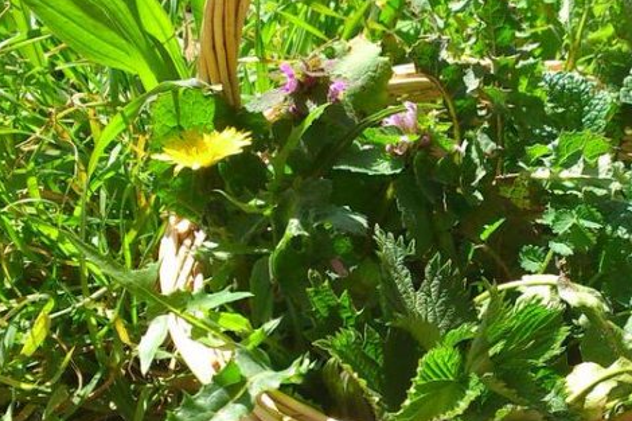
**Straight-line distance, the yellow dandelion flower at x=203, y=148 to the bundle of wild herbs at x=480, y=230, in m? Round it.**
0.13 meters.

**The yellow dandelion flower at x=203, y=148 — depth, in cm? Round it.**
76 centimeters.

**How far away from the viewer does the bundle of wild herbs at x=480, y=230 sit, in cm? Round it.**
83 centimeters.

